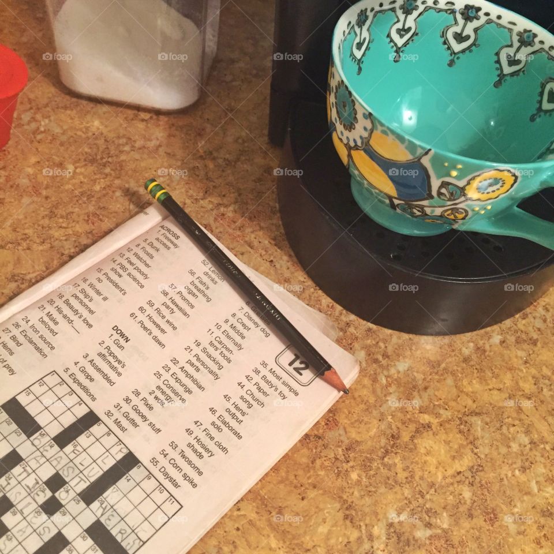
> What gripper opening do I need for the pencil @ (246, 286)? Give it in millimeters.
7 mm.
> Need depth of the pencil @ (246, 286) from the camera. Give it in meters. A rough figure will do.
0.47 m.
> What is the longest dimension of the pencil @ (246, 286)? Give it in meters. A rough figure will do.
0.16 m.
